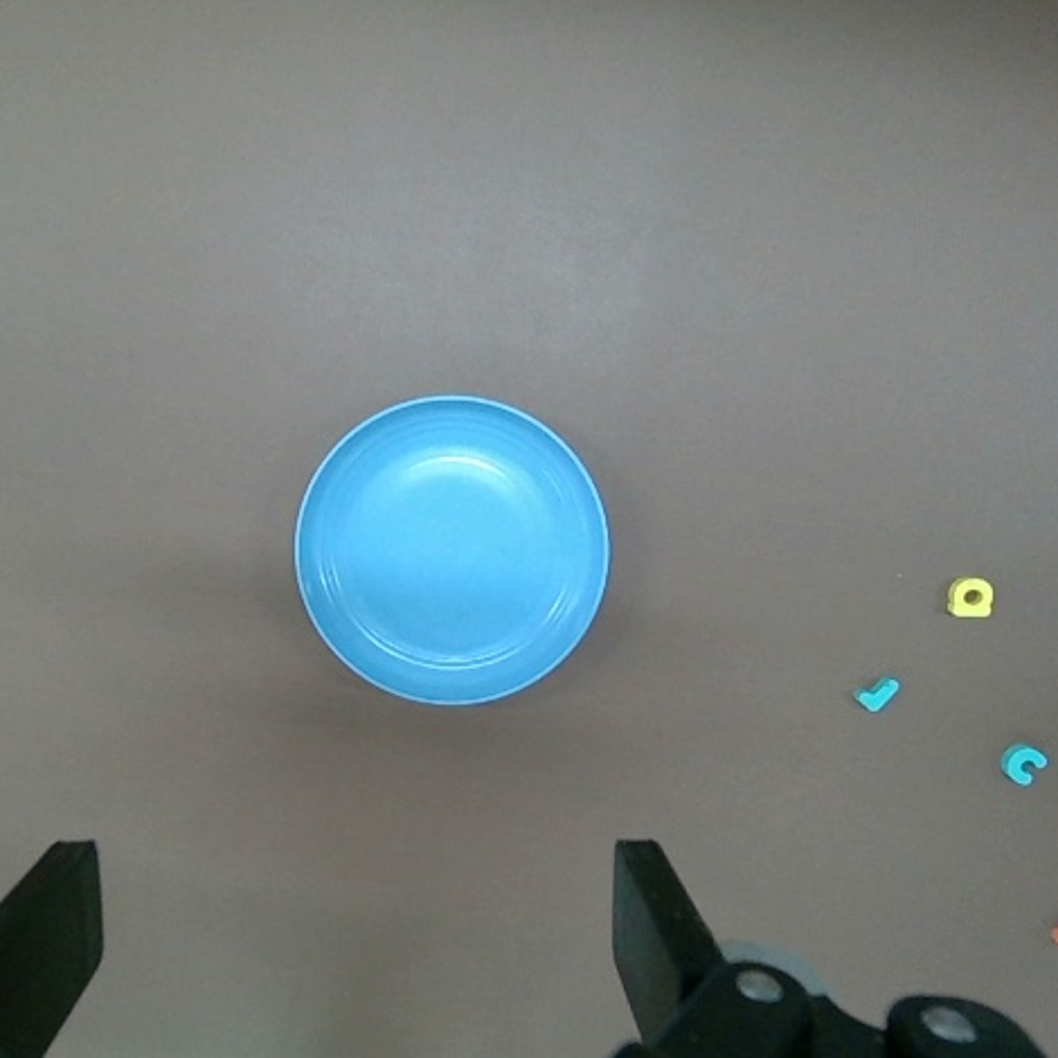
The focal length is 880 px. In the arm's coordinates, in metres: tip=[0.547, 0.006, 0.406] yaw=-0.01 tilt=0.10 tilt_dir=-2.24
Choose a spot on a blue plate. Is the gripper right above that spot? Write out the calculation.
Blue plate: pixel (449, 521)
Spot straight below the gripper: (438, 519)
Error right in the picture: about 0.007 m
Error up in the picture: about -0.001 m
Picture right, in the arm's axes = (cos(yaw), sin(yaw)) = (cos(-0.01), sin(-0.01)) = (1.000, -0.010)
Picture up, in the arm's axes = (-sin(yaw), cos(yaw)) = (0.010, 1.000)
Move = error right * picture right + error up * picture up = 0.007 * (1.000, -0.010) + (-0.001) * (0.010, 1.000) = (0.007, -0.001) m
Goal = tip + move = (0.547, 0.006) + (0.007, -0.001) = (0.554, 0.005) m
Length of the move = sqrt(0.007^2 + (-0.001)^2) = 0.007 m
Lined up (within 0.02 m)? 0.007 < 0.02, so yes
